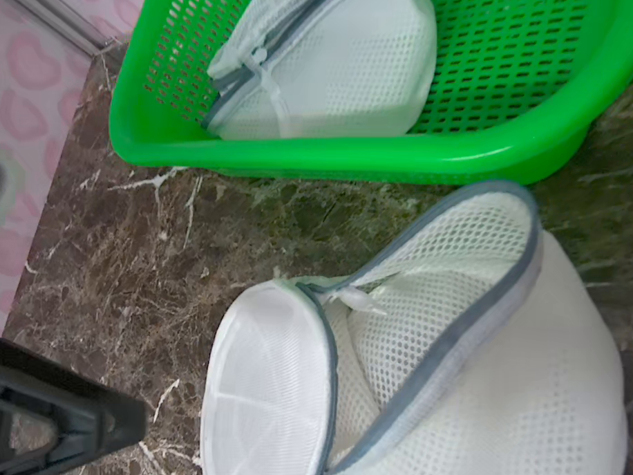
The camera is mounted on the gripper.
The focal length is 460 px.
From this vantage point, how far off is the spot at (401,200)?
12.8 inches
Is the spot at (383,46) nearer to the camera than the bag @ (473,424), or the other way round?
The bag @ (473,424)
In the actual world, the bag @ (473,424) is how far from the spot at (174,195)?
15.3 inches
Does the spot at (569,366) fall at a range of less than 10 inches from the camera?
Yes
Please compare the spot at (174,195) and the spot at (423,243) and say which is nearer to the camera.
The spot at (423,243)
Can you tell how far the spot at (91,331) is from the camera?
19.4 inches
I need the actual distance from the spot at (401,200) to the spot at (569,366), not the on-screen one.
6.6 inches
